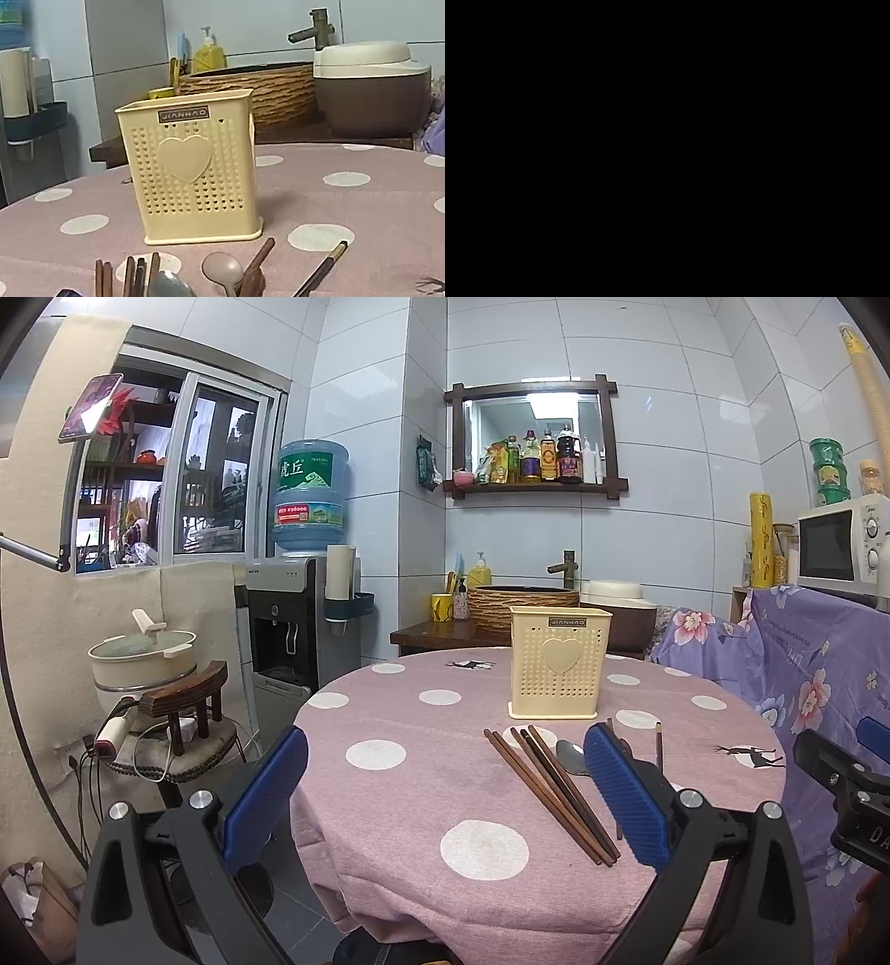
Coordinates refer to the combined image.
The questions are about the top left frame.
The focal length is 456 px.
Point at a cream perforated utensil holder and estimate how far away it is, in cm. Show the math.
Position in the image: (199, 167)
Opposite edges: (132, 173), (254, 163)
Span in the image = sqrt((254 - 132)**2 + (173 - 163)**2) = 122 px
True span ~ 13.2 cm
Depth = focal length * true span / span in the image = 456 * 13.2 / 122 = 49.3 cm
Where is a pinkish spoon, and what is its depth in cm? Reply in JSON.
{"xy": [220, 268], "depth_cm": 37.3}
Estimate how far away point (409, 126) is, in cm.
87.4
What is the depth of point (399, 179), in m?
0.626
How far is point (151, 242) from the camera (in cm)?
49.1
